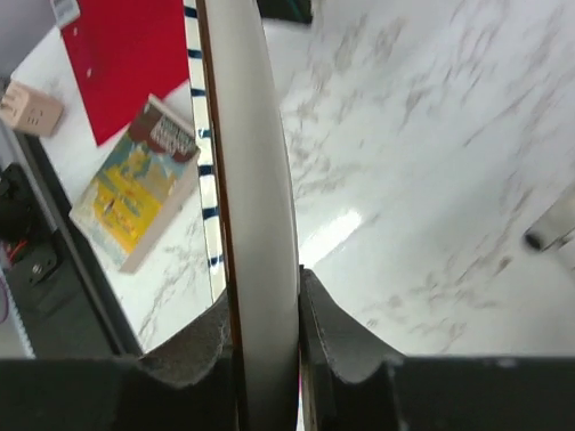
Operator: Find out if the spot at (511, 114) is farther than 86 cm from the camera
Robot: no
